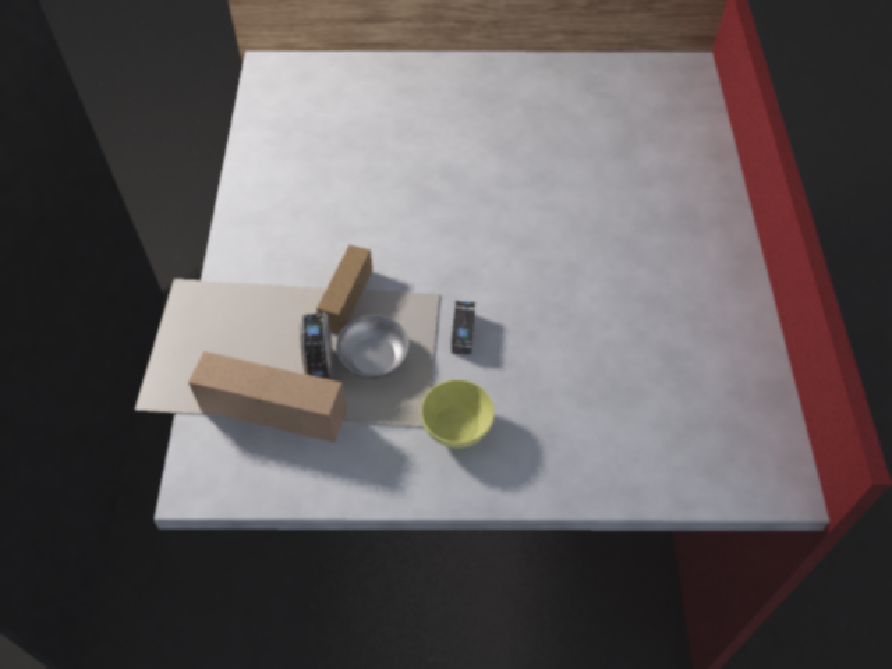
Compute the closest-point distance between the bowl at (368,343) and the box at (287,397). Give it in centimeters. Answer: 4.1cm
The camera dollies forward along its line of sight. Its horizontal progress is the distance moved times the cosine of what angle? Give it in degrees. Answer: 56 degrees
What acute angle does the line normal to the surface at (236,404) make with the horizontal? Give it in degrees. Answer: 0 degrees
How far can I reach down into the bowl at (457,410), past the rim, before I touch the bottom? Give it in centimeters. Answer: 3.5cm
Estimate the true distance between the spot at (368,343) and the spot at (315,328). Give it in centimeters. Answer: 10.7cm
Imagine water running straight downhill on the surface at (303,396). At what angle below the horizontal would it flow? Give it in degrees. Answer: 0 degrees
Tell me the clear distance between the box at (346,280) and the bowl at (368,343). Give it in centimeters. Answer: 1.0cm
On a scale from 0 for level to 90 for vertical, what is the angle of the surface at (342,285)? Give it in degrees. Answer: 1 degree
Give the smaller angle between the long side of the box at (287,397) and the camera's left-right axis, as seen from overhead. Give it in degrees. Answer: 15 degrees
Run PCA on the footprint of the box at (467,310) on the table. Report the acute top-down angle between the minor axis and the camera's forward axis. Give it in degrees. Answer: 85 degrees
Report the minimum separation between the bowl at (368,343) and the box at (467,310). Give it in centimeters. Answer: 5.5cm
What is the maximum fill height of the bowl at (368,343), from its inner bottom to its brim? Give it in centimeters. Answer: 2.6cm
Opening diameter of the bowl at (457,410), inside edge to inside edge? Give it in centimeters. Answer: 8.7cm
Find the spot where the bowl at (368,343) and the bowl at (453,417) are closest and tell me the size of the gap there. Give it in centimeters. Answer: 6.1cm
